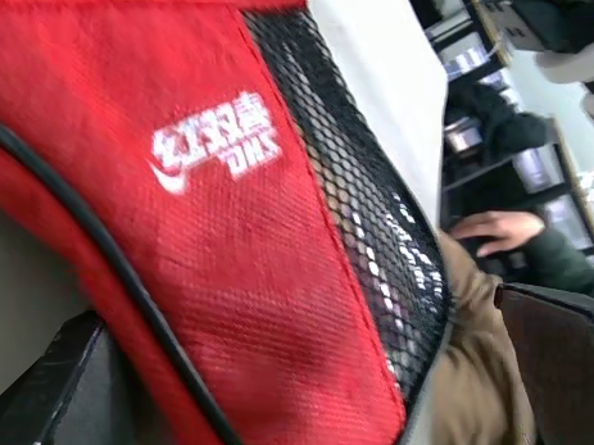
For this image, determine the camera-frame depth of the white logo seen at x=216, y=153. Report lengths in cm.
Estimated at 10.6 cm.

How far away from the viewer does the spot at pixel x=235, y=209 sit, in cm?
The depth is 10.2 cm.

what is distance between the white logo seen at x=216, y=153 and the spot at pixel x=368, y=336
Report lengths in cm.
The distance is about 5.5 cm.

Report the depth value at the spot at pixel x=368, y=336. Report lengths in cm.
The depth is 11.9 cm.

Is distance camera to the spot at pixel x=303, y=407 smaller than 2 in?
Nope.

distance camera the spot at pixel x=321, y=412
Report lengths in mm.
Around 99 mm.

